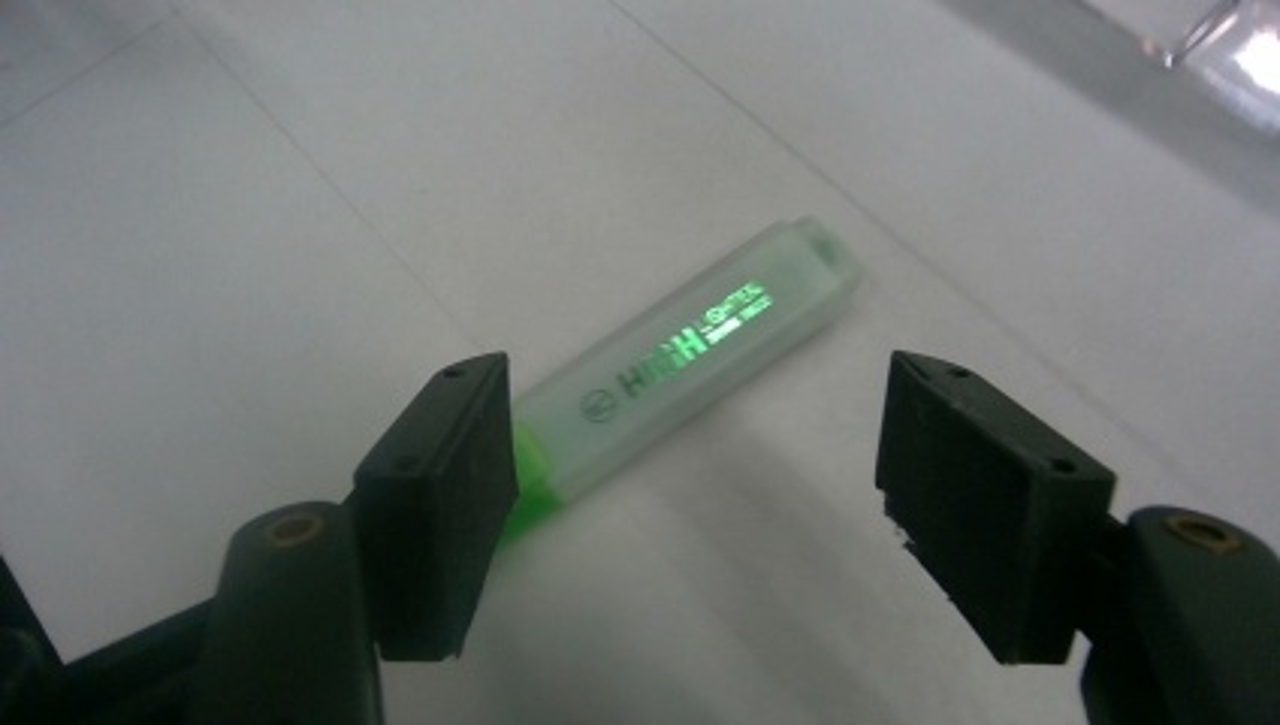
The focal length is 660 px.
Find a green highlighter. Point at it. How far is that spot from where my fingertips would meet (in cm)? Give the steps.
Where the fingertips would meet: pixel (690, 412), depth ≈ 11.2 cm
Green highlighter: pixel (680, 364), depth ≈ 14.1 cm
Forward = object depth − fingertip depth = 14.1 − 11.2 = 2.9 cm
Right of the fingertips ≈ 0.0 cm
Down from the fingertips ≈ -0.8 cm
Total distance = √(forward² + right² + down²) = √(2.9² + 0.0² + (-0.8)²) = 3.0 cm
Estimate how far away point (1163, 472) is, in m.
0.141
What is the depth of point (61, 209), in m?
0.169
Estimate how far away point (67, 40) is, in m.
0.187
